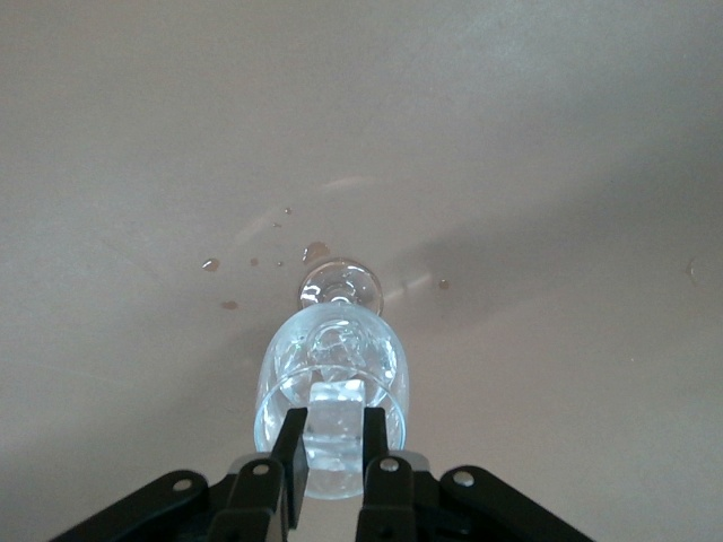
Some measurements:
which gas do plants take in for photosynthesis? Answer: Carbon dioxide
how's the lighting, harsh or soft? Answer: It's fairly soft and dim, with faint shadows on the surface.
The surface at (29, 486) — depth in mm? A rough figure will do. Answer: It's 409 millimetres away.
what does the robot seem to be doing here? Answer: Putting a clear cube into a glass
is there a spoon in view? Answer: No, there's no spoon in view.
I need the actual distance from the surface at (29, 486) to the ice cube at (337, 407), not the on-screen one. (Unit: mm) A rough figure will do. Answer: 424 millimetres
